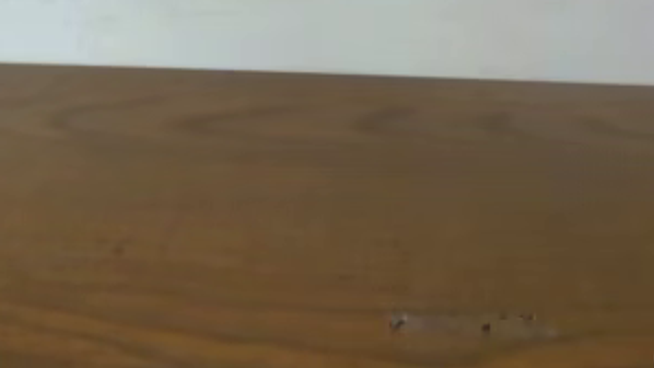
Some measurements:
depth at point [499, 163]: 49.5 cm
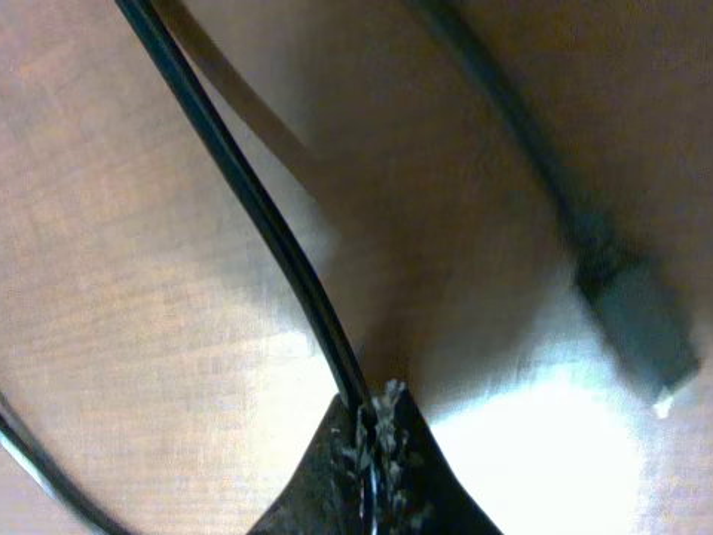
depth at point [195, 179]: 8.5 cm
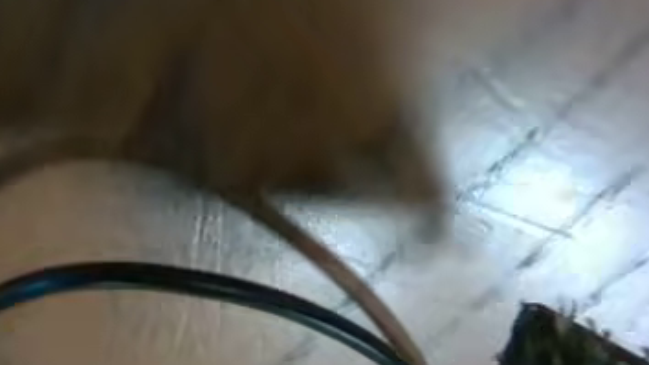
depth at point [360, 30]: 9.7 cm
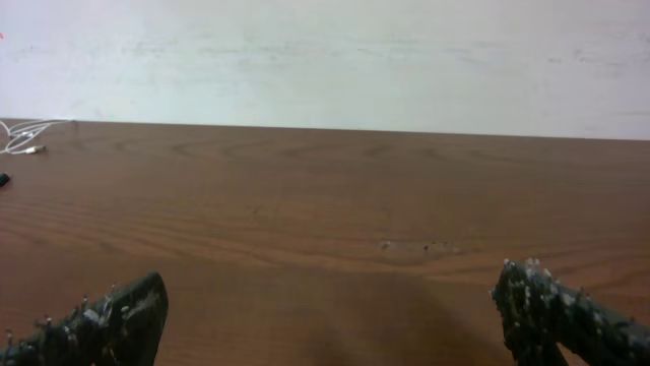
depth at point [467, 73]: 53.8 cm
